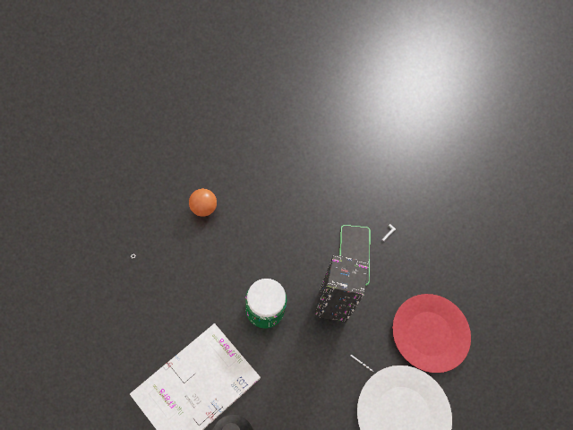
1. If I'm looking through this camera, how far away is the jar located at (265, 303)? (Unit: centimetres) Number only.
118
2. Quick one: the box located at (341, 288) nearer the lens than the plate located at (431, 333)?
yes
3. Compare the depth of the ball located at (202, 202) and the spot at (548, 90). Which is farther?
spot at (548, 90)
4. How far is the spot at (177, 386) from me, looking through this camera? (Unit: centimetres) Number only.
118
